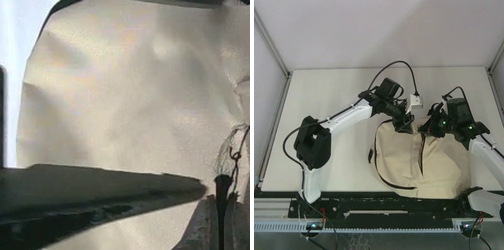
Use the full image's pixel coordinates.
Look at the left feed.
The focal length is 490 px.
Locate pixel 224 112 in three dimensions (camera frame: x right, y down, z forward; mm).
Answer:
(41, -5, 198)

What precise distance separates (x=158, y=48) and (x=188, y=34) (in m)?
0.020

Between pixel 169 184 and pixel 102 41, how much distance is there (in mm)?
110

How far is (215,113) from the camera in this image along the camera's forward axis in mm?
203

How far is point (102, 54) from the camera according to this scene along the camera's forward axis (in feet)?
0.837

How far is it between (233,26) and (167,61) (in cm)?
4.3

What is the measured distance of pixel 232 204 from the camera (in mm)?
132

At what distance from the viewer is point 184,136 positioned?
0.219m

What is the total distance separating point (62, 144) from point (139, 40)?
0.247 feet

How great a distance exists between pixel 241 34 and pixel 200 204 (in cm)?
8.4

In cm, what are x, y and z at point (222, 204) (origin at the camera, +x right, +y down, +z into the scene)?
(2.8, 2.3, 13.7)

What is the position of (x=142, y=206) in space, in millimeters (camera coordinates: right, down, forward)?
(6, 26, 159)

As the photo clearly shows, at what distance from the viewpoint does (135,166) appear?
0.810 ft

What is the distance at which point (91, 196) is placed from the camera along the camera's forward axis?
15.6 cm

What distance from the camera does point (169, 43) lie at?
0.743 feet

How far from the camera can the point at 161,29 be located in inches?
9.04

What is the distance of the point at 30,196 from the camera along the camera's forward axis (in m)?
0.158

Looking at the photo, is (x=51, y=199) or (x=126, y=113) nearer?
(x=51, y=199)

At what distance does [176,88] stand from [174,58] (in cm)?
1.4
